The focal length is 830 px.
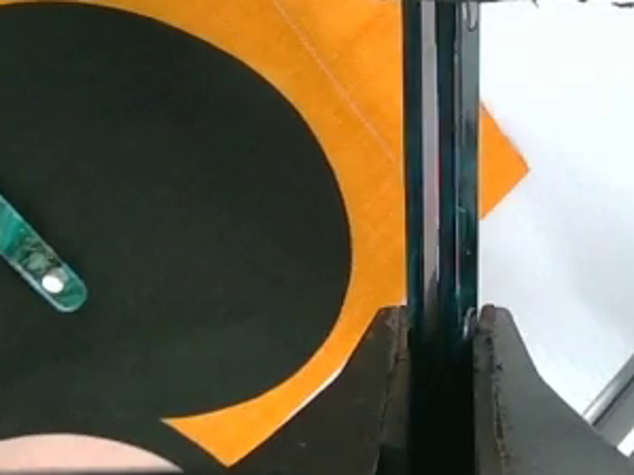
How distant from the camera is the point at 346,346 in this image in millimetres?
326

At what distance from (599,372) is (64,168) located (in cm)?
25.3

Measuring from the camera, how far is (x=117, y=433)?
297mm

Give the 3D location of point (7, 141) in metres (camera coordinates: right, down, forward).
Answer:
(-0.094, -0.030, 0.270)

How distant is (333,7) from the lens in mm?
304

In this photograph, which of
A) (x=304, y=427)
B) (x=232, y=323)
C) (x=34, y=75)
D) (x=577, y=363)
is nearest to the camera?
(x=304, y=427)

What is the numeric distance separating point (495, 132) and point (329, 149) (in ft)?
0.24

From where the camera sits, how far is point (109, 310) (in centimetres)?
29.0

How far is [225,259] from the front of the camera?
30.2cm

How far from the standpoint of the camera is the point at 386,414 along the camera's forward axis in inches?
3.72

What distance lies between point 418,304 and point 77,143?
18.7 centimetres

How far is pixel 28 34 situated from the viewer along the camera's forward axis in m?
0.27

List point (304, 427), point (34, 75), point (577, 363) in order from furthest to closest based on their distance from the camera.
point (577, 363), point (34, 75), point (304, 427)

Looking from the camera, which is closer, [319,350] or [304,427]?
[304,427]

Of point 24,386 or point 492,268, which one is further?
point 492,268

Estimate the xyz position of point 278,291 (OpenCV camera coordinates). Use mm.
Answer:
(-13, 20, 312)

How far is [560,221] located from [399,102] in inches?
3.85

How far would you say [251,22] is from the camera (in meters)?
0.29

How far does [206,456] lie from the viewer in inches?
12.25

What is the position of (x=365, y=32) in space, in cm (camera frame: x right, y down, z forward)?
(1.9, -7.7, 31.0)

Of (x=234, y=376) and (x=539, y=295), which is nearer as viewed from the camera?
(x=234, y=376)

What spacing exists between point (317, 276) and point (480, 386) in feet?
0.71
